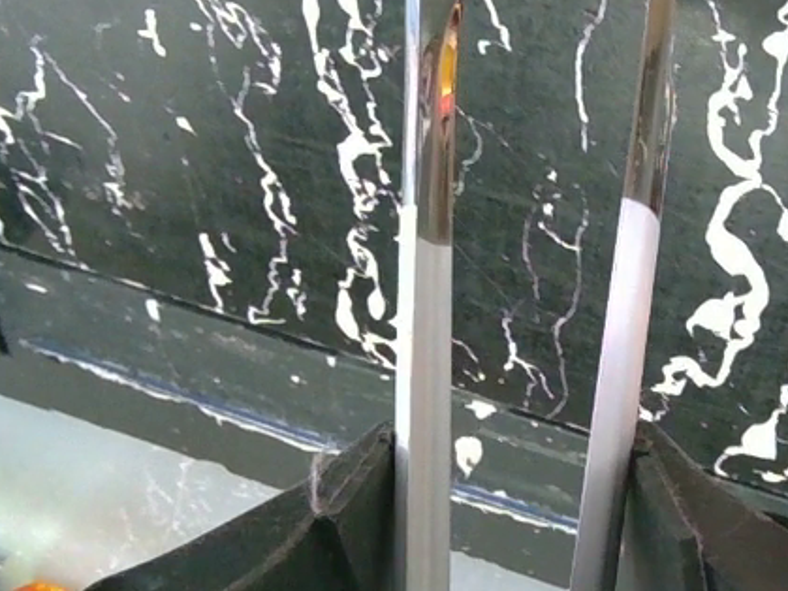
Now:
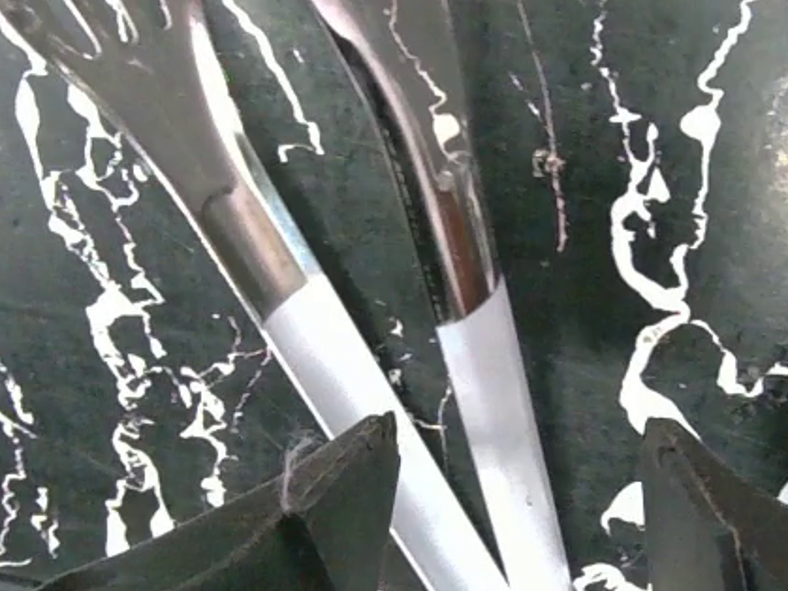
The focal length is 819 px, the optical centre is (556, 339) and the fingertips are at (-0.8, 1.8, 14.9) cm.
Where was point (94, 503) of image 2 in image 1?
[331, 283]
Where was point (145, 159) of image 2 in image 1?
[388, 46]
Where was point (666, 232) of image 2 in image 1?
[748, 121]
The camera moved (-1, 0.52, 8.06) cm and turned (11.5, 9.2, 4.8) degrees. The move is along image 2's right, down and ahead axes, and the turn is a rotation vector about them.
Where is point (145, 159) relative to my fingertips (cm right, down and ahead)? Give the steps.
In image 1: (388, 46)
Lens distortion: small
Corrected for the turn = (388, 46) rotated by (-11.5, -9.2, -4.8) degrees = (239, 232)
Shift in x = 239 - 145 = 94 px
Pixels from centre = 239 - 556 = -317 px
Depth = (focal length * move right - pixels from centre * move ahead) / shift = (819 * (-1) - (-317) * 8.06) / 94 = (-819 - (-2555.02)) / 94 = 1736.02 / 94 = 18.5 cm
Right of the camera = (x - centre x) * depth / focal length = (145 - 556) * 18.5 / 819 = -9.3 cm
Down from the camera = (y - centre y) * depth / focal length = (159 - 339) * 18.5 / 819 = -4.1 cm
From the fingertips = (right, down, depth) - fingertips = (-9.3, -4.1, 18.5) - (-0.8, 1.8, 14.9) = (-8.5, -5.9, 3.6) cm
Between the fingers? no
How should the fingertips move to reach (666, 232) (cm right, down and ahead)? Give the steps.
In image 1: (748, 121)
Lens distortion: small
Corrected for the turn = (748, 121) rotated by (-11.5, -9.2, -4.8) degrees = (598, 284)
Shift in x = 598 - 666 = -68 px
Pixels from centre = 598 - 556 = 42 px
Depth = (focal length * move right - pixels from centre * move ahead) / shift = (819 * (-1) - 42 * 8.06) / (-68) = (-819 - 338.52) / (-68) = -1157.52 / (-68) = 17.0 cm
Right of the camera = (x - centre x) * depth / focal length = (666 - 556) * 17.0 / 819 = 2.3 cm
Down from the camera = (y - centre y) * depth / focal length = (232 - 339) * 17.0 / 819 = -2.2 cm
From the fingertips = (right, down, depth) - fingertips = (2.3, -2.2, 17.0) - (-0.8, 1.8, 14.9) = (3.1, -4.0, 2.1) cm
Between the fingers? no
